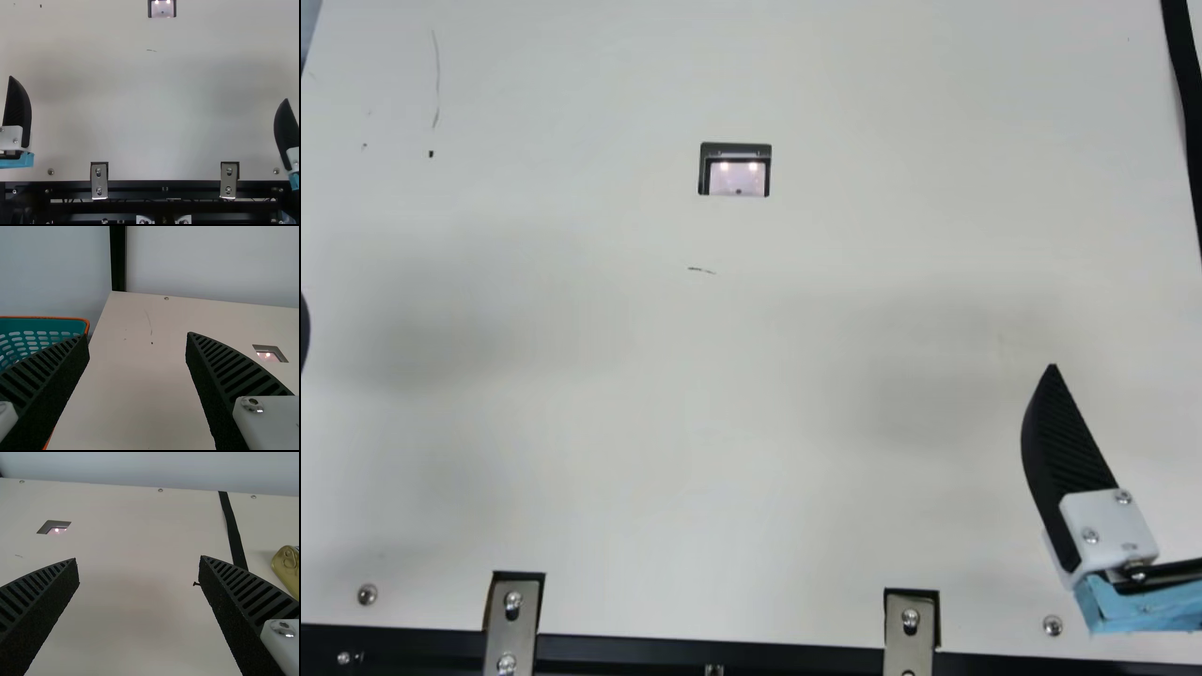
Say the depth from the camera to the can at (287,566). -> About 11.7 in
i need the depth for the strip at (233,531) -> About 16.0 in
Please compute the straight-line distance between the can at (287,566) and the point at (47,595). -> About 13.6 in
